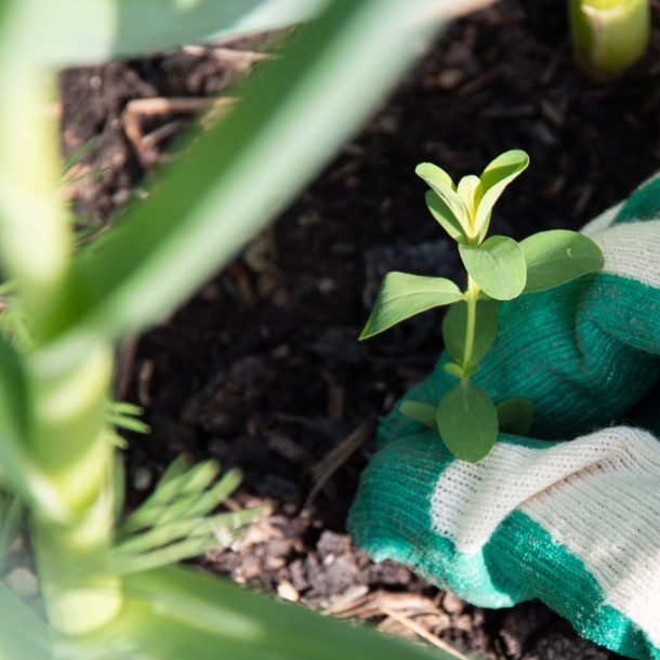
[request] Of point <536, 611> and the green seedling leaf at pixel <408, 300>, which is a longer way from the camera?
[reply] point <536, 611>
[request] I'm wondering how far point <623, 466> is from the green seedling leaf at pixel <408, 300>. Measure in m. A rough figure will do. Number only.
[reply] 0.07
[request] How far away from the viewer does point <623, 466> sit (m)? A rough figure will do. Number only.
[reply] 0.36
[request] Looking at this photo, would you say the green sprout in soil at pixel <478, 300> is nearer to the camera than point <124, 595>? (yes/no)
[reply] No
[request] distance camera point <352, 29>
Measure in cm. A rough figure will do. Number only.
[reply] 19
